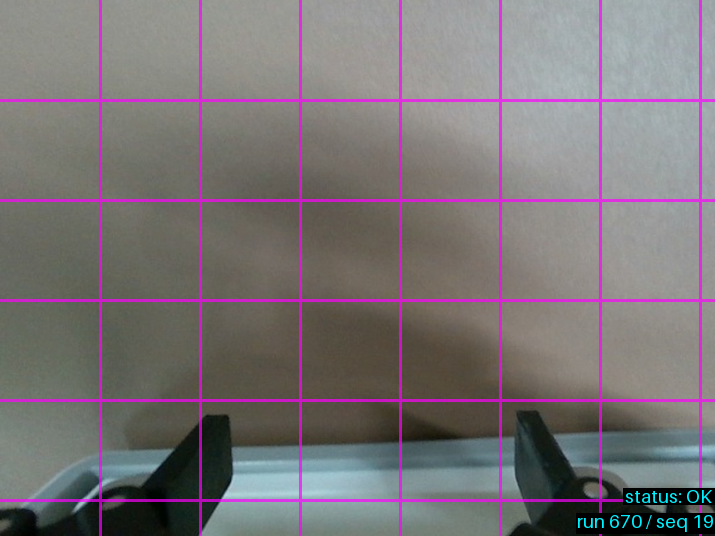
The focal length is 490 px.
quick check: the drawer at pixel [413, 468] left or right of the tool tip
Right.

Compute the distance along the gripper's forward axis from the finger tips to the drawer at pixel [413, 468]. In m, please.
About 0.023 metres.

